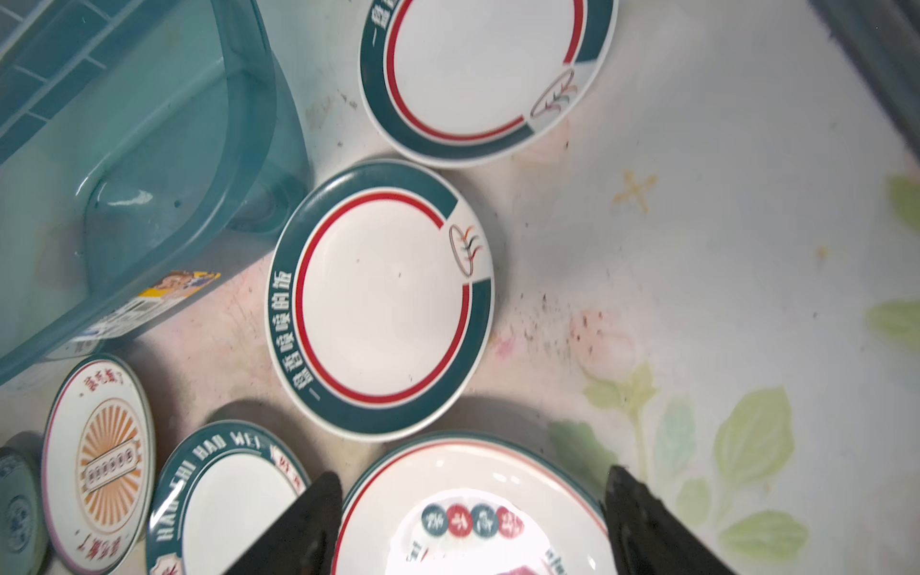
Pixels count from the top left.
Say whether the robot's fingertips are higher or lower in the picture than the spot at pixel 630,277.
lower
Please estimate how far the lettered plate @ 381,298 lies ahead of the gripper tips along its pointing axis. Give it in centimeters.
~15.9 centimeters
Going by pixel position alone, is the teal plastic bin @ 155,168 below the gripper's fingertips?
no
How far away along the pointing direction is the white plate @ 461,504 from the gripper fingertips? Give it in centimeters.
~7.0 centimeters
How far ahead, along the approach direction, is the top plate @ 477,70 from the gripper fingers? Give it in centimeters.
~22.3 centimeters
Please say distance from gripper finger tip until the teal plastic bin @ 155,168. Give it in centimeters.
~44.2 centimeters
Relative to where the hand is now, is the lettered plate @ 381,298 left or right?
left
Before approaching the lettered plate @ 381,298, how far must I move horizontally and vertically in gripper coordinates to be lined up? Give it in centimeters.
left: 6.4 centimeters, down: 2.4 centimeters
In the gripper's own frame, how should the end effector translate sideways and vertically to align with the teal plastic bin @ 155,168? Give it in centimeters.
left: 32.7 centimeters, up: 4.9 centimeters
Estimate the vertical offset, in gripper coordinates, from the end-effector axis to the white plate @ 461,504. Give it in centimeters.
down: 11.9 centimeters
